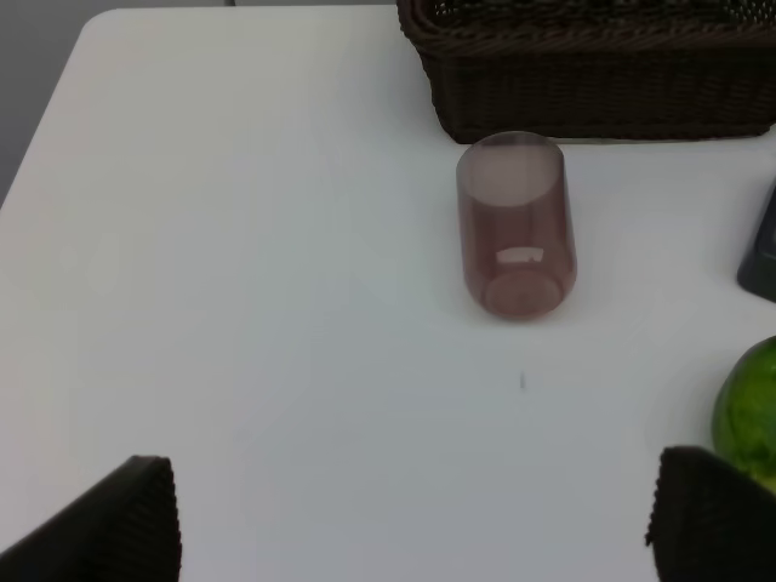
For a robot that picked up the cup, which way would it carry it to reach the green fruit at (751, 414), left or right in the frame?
Right.

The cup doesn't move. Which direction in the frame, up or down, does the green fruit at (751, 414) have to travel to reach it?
Up.

